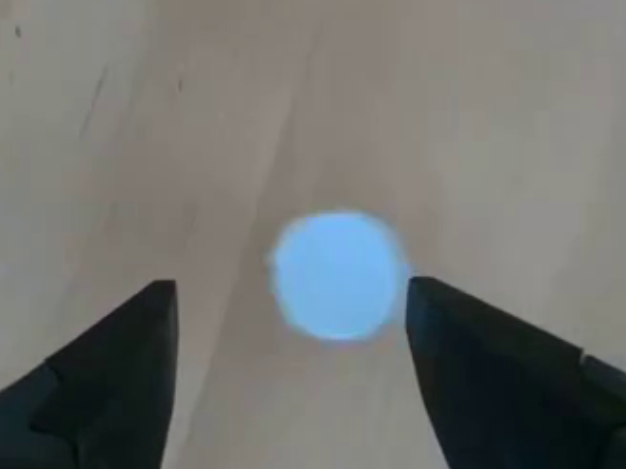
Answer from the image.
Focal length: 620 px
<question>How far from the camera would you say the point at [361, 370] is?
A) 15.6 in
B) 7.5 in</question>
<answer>B</answer>
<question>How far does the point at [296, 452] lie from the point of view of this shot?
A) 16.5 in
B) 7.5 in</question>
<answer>B</answer>
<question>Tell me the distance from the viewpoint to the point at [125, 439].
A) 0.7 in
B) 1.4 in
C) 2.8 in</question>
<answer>C</answer>
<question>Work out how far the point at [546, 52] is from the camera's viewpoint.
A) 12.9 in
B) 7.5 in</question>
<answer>B</answer>
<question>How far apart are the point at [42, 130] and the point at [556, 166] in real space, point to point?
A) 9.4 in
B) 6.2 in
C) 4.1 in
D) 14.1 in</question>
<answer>B</answer>
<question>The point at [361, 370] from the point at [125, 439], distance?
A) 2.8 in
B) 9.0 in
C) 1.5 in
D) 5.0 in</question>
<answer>D</answer>
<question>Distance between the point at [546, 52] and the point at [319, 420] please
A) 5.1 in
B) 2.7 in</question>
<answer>A</answer>
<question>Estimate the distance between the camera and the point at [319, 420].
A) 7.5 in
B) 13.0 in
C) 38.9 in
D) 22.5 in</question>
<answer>A</answer>
